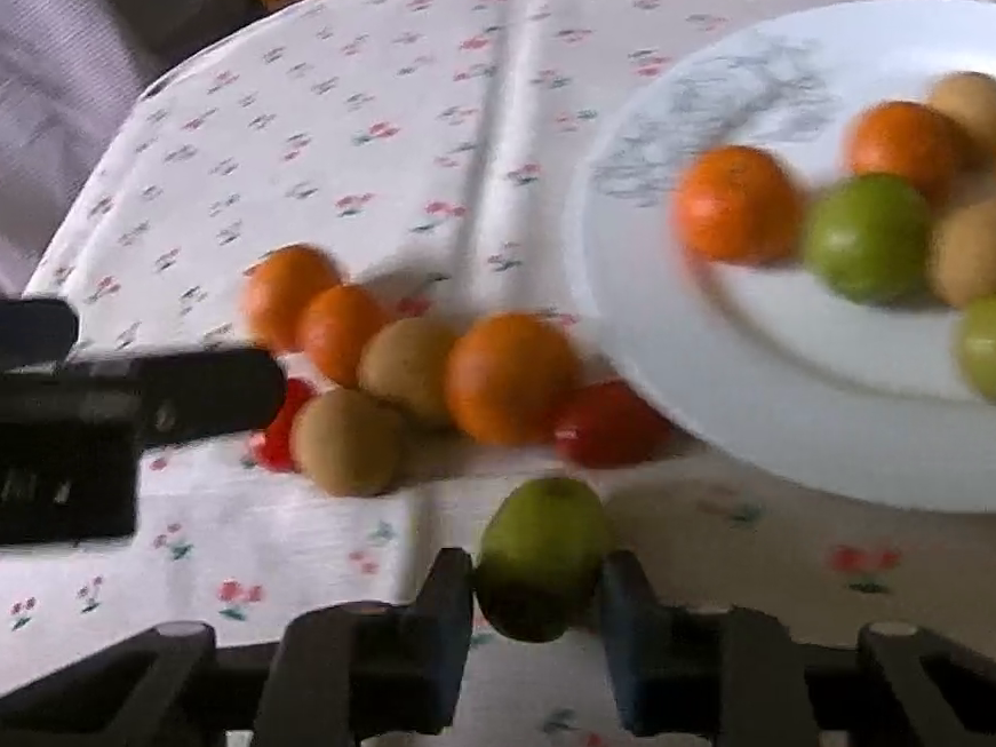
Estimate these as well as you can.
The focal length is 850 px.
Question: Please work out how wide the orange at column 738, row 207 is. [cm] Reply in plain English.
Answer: In reality, the orange at column 738, row 207 is 3.3 cm wide.

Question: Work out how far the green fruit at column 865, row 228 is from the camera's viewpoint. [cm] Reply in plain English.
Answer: The green fruit at column 865, row 228 sits 18.1 cm from the camera.

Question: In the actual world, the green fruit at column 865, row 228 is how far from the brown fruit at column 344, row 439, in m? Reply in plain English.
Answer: The estimated distance from the brown fruit at column 344, row 439 to the green fruit at column 865, row 228 is 0.131 m.

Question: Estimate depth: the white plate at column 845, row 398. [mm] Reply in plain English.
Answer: Relative to the camera, the white plate at column 845, row 398 sits at a depth of 175 mm.

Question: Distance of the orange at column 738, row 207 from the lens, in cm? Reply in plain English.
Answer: Measured from the camera, the orange at column 738, row 207 is 20.0 cm away.

